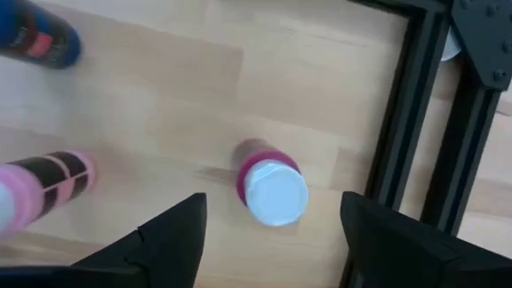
Reading the photo row by row from the top, which of the magenta bottle located at [19, 189] or the blue bottle located at [20, 32] would you reach first?
Answer: the blue bottle
Suppose a sheet of paper hides the photo's left half. Would most of the blue bottle located at [20, 32] be hidden?
Answer: yes
If the magenta bottle located at [19, 189] were pushed sideways toward the image's middle, would it go right or left?
Answer: right
